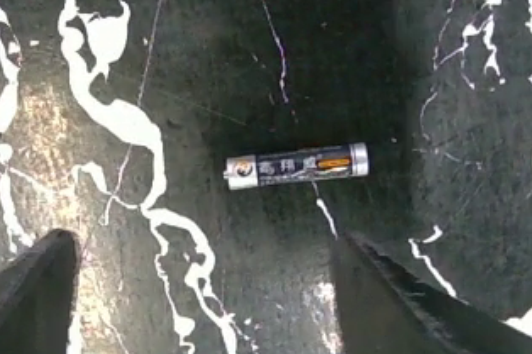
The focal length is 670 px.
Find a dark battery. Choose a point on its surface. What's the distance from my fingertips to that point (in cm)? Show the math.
Where the fingertips would meet: at (207, 253), depth: about 14.9 cm
Dark battery: at (297, 165), depth: about 20.2 cm
Forward = object depth - fingertip depth = 20.2 - 14.9 = 5.3 cm
Right of the fingertips: about 2.7 cm
Down from the fingertips: about -2.0 cm
Total distance = sqrt(forward^2 + right^2 + down^2) = sqrt(5.3^2 + 2.7^2 + (-2.0)^2) = 6.3 cm
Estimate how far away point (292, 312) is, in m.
0.219
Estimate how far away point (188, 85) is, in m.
0.206
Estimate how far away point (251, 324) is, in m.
0.221
